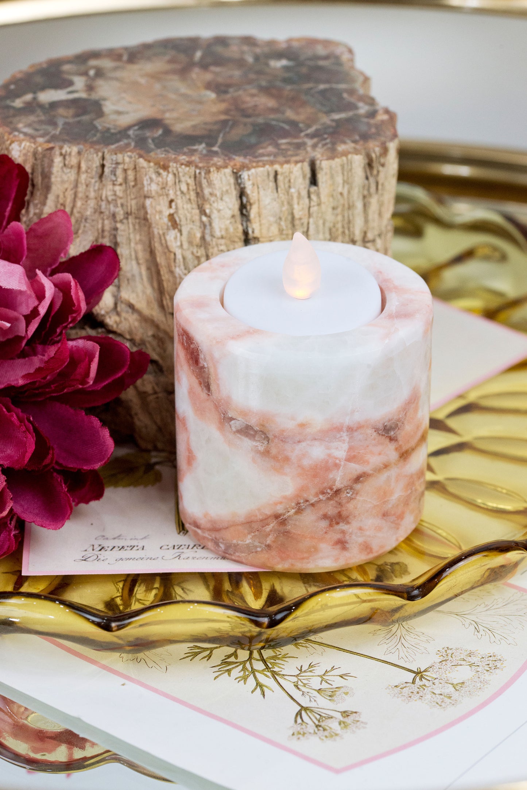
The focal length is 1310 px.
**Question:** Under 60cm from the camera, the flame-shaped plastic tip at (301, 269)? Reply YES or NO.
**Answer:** YES

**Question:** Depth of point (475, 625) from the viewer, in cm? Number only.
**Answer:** 32.6

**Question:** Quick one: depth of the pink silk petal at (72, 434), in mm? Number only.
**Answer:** 324

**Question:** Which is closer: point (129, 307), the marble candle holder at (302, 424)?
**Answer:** marble candle holder at (302, 424)

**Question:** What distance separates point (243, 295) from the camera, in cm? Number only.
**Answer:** 31.8

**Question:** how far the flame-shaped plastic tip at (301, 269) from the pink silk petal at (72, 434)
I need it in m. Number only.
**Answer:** 0.070

